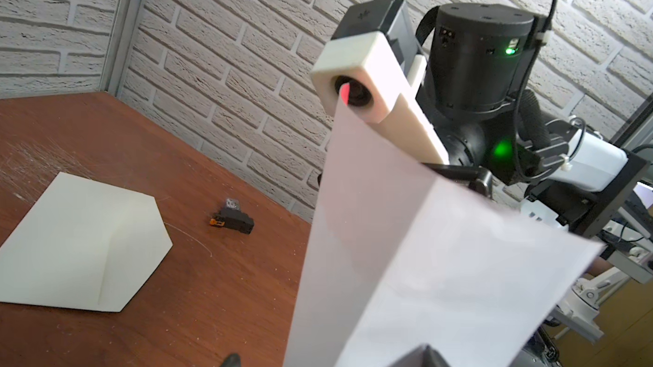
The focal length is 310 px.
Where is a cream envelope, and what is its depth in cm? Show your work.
Position in the image: (74, 243)
Endpoints: (22, 219), (127, 303)
Size in pixels = √((127 − 22)² + (303 − 219)²) = 134 px
Actual size ≈ 16.4 cm
Depth = focal length × actual size / size in pixels = 310 × 16.4 / 134 = 37.9 cm
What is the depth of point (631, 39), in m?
0.574
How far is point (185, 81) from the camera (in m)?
0.734
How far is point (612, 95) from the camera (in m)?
0.610
